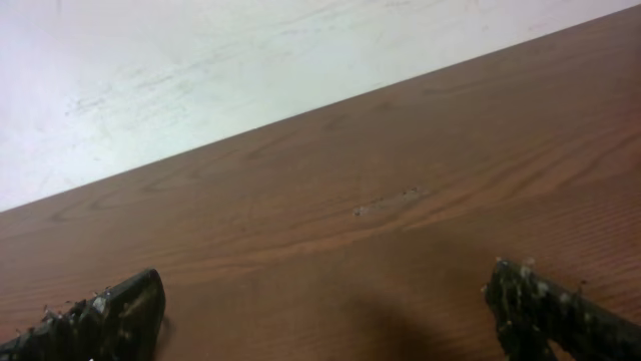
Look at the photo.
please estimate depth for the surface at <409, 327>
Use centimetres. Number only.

23.2

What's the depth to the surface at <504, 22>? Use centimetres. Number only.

53.0

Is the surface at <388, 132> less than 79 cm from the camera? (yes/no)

yes

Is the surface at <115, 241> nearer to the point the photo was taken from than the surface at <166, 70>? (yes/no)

yes

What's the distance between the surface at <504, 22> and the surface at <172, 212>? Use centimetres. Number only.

60.1

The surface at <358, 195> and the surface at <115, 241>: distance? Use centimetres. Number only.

34.4

